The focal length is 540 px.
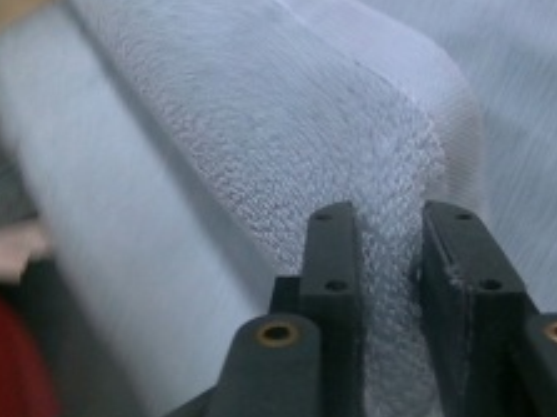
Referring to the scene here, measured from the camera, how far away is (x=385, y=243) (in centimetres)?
11.6

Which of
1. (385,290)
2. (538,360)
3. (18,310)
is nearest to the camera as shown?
(538,360)

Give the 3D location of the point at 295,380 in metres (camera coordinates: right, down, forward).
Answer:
(0.002, 0.020, 0.062)

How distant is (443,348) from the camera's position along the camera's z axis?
0.273 feet

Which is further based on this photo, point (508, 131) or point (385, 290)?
point (508, 131)

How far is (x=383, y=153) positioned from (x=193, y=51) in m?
0.09

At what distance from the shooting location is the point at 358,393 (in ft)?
0.25

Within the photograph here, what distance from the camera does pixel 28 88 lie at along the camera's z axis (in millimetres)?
266

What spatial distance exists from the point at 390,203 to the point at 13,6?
355 millimetres

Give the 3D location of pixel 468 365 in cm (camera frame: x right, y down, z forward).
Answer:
(2.7, 2.2, 7.4)

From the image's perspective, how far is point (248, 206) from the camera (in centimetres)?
16.4

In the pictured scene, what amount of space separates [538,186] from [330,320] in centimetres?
13.8

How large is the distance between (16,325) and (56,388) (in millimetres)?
43

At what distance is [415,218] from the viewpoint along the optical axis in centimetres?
11.3

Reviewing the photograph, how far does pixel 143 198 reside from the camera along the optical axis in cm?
21.5

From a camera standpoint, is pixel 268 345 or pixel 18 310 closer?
pixel 268 345

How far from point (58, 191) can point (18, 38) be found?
10.2 cm

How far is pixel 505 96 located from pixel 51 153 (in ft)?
0.63

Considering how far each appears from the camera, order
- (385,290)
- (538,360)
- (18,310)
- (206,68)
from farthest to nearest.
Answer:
(18,310), (206,68), (385,290), (538,360)

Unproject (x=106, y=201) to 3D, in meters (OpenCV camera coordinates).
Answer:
(-0.066, -0.003, 0.221)

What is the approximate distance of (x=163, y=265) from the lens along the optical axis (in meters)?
0.20

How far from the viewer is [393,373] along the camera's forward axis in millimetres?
104
